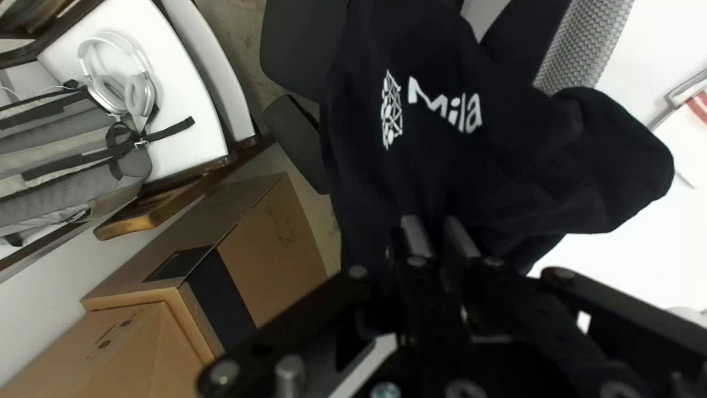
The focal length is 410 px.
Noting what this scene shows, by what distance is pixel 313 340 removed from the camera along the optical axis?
0.095 meters

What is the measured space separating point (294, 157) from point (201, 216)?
28.72 inches

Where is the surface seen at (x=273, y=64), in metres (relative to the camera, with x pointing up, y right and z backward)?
(0.265, -0.159, -0.791)

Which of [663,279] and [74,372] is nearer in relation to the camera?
[663,279]

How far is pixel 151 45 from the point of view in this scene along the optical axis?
969mm

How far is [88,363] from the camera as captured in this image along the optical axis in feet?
2.805

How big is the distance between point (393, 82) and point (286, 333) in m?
0.144

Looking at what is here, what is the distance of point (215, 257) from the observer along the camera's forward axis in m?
1.156

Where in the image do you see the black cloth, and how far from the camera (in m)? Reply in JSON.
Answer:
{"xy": [497, 171], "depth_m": 0.187}

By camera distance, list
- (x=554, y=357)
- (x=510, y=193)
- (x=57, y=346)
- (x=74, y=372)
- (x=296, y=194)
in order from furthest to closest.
(x=296, y=194) > (x=57, y=346) > (x=74, y=372) > (x=510, y=193) > (x=554, y=357)

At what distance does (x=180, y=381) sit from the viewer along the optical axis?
1018 mm

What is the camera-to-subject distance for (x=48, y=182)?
0.970 metres

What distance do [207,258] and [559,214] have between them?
3.520ft

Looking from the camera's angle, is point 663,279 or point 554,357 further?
point 663,279

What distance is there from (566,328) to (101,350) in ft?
3.428

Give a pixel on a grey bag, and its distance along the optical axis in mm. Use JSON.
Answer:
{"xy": [83, 188], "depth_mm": 1021}

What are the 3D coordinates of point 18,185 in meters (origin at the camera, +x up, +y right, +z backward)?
(0.035, -0.768, -0.927)

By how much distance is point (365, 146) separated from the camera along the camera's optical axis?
8.50 inches

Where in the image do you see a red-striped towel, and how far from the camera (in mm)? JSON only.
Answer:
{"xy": [690, 144], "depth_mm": 597}

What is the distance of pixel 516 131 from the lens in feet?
0.610
